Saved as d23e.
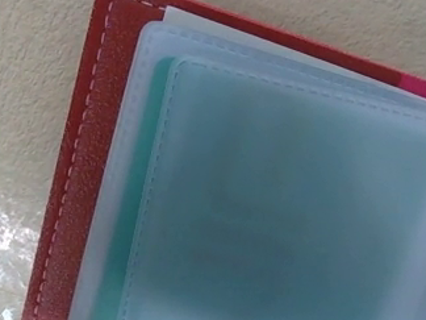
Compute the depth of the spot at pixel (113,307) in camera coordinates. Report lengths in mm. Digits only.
102
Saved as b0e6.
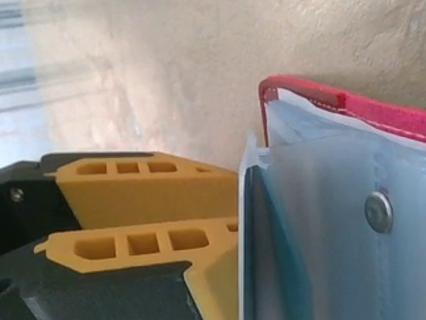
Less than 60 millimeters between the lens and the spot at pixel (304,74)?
no
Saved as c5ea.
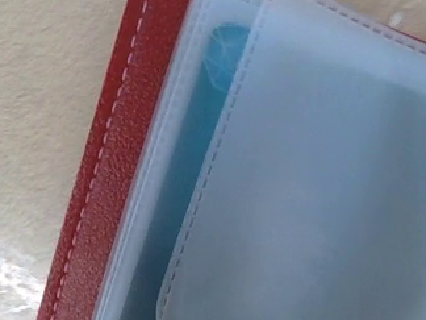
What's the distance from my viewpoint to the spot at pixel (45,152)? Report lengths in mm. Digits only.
103
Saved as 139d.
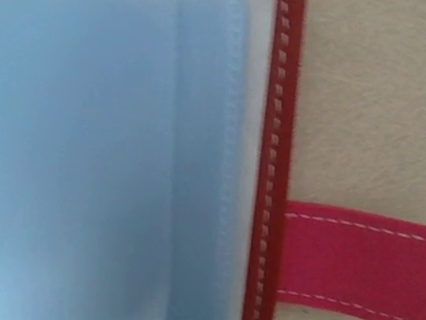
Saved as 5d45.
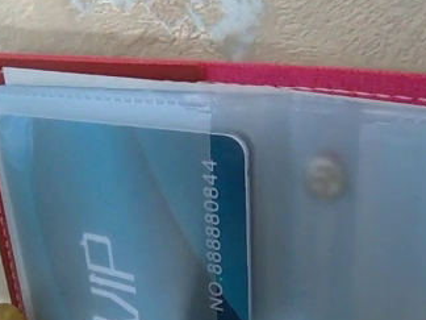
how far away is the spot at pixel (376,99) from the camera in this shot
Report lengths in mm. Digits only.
71
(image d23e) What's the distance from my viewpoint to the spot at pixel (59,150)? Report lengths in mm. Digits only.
110
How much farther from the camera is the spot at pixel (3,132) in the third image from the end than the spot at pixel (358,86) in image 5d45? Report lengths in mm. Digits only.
30
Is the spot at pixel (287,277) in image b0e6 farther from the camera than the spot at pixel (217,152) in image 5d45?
yes
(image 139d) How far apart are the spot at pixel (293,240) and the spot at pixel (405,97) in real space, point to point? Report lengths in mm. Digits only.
36
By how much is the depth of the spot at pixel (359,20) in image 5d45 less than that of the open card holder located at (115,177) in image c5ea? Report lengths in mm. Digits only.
28
